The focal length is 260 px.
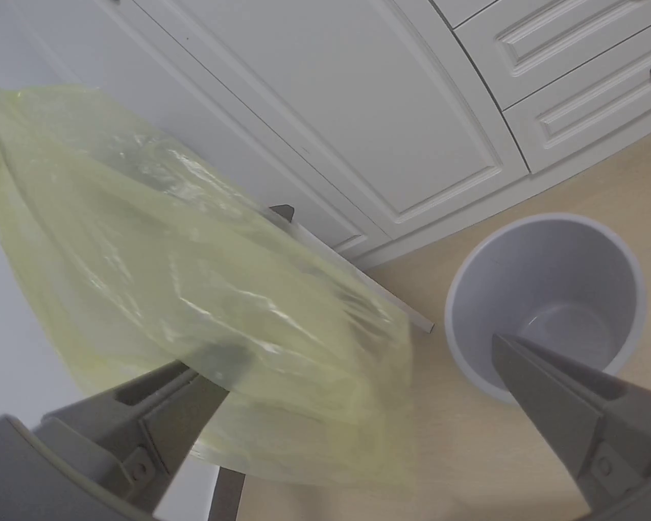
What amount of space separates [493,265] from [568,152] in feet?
1.19

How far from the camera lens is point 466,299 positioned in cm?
33.4

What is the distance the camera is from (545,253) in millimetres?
299

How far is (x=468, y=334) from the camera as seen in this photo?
31.9 centimetres

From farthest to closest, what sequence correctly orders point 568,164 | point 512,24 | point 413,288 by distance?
point 413,288
point 568,164
point 512,24

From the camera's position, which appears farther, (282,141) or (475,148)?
(282,141)

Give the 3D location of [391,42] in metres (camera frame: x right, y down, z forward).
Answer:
(0.101, -0.357, 0.333)

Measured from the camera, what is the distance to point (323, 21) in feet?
1.08

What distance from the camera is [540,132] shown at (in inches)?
14.89

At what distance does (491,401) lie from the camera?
0.40 m

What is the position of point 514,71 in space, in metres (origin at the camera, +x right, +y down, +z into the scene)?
(0.323, -0.318, 0.307)

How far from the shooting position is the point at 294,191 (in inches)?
25.93

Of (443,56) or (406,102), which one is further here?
(406,102)

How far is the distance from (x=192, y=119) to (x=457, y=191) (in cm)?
65.6

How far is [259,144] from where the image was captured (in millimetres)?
565

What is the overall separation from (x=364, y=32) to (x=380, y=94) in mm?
116

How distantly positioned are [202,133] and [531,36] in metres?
0.72

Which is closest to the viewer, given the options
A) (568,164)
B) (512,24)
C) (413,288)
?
(512,24)

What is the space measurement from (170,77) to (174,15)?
5.53 inches

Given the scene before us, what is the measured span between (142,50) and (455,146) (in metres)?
0.73

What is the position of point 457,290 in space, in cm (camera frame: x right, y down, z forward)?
(17.2, 4.4, 32.4)

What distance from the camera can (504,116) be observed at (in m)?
0.38
